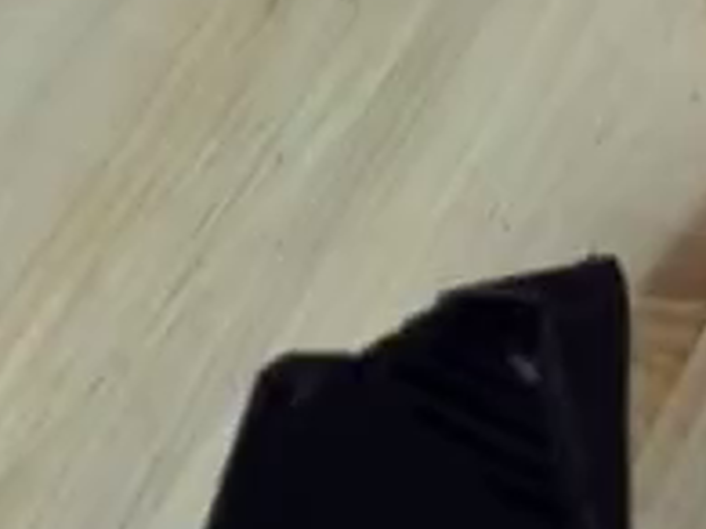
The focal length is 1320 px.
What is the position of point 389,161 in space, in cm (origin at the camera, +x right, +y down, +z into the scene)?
(1.0, -2.6, 34.1)

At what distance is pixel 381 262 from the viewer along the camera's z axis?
0.331m

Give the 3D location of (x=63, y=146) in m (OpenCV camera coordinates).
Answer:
(-0.073, -0.031, 0.364)

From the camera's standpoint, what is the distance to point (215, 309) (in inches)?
13.28

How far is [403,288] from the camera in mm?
328

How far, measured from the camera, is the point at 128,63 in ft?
1.212

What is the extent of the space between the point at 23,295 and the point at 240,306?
5.5 cm

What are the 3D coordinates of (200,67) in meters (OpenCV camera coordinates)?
(-0.039, -0.053, 0.364)

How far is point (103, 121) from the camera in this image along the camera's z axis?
364 mm

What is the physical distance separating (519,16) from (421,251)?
0.071 meters

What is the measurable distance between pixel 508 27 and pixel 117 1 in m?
0.108

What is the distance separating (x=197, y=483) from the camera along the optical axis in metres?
0.322

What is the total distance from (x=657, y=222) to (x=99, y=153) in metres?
0.146

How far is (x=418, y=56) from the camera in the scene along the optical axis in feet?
1.148

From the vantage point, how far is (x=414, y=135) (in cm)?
34.2

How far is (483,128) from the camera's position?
13.31 inches
